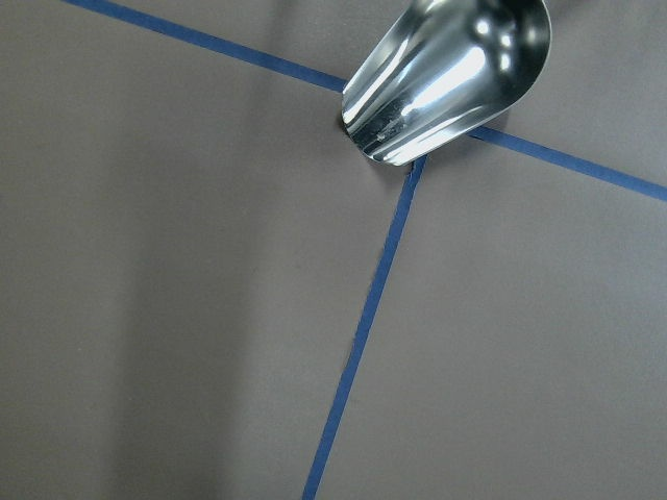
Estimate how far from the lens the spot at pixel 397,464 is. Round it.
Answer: 0.38 metres.
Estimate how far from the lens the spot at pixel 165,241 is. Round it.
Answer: 0.36 metres.
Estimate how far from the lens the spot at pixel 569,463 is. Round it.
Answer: 0.39 metres.
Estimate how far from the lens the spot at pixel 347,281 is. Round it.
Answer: 0.37 metres.
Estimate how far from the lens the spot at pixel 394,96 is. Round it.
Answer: 0.34 metres.
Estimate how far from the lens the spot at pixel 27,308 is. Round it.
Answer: 0.36 metres.
